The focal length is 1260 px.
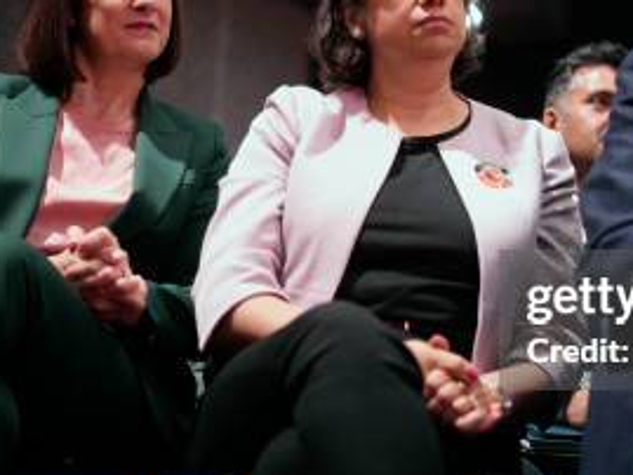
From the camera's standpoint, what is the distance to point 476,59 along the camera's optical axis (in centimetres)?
231

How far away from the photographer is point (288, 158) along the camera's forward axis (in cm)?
203

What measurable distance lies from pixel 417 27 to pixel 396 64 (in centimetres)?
8

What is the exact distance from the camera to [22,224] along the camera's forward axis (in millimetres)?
2030

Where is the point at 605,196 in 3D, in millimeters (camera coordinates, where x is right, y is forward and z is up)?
(410, 1766, 58)

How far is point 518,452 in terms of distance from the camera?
5.91 ft

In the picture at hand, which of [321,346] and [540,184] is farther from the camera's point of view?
[540,184]

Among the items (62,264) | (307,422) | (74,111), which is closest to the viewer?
(307,422)

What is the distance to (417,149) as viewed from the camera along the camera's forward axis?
6.61 feet

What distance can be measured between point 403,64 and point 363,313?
690mm

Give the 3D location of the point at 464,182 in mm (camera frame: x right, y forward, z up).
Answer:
(229, 1935, 85)

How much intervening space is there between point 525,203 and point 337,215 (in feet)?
0.97

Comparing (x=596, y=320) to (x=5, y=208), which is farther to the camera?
(x=5, y=208)

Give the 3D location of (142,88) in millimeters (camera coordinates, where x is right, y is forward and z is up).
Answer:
(-324, 2345, 279)

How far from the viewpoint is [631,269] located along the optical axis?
1.63 meters

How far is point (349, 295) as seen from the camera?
1.89 metres

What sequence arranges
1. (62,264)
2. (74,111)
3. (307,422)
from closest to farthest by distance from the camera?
(307,422) < (62,264) < (74,111)

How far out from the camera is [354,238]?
6.20ft

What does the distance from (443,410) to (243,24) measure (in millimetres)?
4861

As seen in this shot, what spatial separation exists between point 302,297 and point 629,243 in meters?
0.49

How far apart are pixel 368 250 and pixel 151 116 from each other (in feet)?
1.90

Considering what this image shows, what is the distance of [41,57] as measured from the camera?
2.27 m
